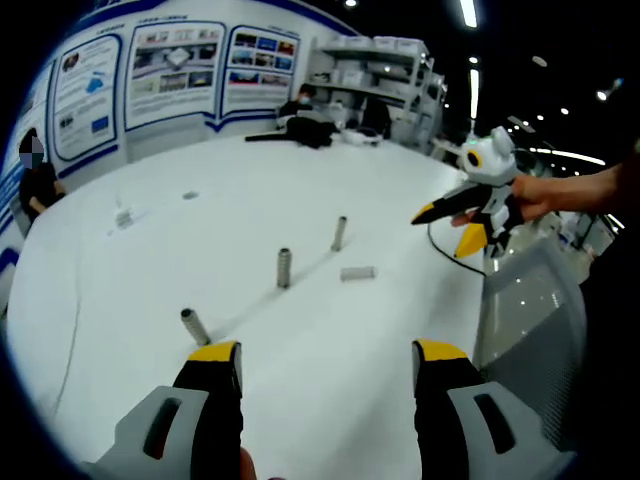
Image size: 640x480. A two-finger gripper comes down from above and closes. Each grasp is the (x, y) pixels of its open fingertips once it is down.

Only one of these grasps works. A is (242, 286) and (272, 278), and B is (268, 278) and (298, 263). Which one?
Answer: B

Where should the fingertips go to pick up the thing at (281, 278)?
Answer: [[267, 275], [299, 266]]

